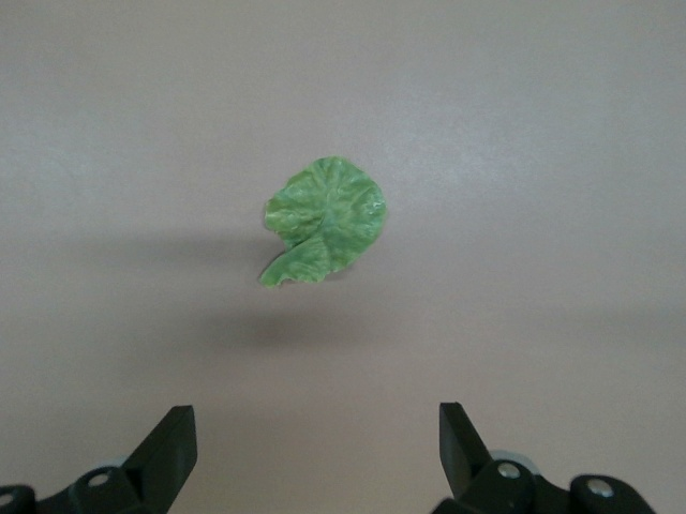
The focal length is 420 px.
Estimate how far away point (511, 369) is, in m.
0.422
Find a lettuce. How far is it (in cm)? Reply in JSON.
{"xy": [324, 218], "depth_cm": 40.6}
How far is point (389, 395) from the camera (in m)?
0.431
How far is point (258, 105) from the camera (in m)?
0.392
